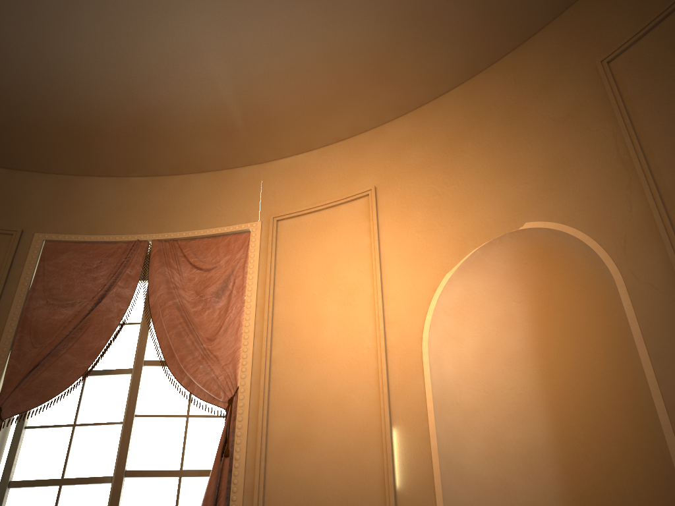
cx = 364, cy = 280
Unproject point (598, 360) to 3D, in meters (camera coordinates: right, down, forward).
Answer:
(1.08, 0.37, 2.68)

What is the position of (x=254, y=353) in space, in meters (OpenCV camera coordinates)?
(-0.60, 0.40, 3.18)

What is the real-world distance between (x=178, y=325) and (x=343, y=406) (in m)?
1.15

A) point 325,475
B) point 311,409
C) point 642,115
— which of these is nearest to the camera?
point 642,115

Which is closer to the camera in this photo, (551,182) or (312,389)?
(551,182)

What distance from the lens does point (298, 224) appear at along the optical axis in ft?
11.7

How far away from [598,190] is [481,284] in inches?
29.2

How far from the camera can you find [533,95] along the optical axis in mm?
3006

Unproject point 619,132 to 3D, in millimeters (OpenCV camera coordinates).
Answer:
(1107, -640, 2540)

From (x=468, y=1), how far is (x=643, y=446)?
226 cm

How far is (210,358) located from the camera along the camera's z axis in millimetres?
3231

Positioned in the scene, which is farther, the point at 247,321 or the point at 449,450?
the point at 247,321

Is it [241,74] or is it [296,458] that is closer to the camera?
[296,458]

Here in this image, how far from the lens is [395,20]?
306 centimetres

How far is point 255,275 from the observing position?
136 inches

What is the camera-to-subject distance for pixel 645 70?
2.53 meters

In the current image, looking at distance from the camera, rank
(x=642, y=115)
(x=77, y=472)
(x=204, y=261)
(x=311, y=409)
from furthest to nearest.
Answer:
1. (x=204, y=261)
2. (x=77, y=472)
3. (x=311, y=409)
4. (x=642, y=115)

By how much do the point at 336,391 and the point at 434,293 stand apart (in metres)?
0.69

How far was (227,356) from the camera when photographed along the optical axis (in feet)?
10.6

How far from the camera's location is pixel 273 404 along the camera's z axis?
2994 mm

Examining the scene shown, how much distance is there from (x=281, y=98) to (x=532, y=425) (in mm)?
2295

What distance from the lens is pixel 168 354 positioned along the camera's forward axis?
329cm

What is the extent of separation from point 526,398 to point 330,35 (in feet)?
6.99
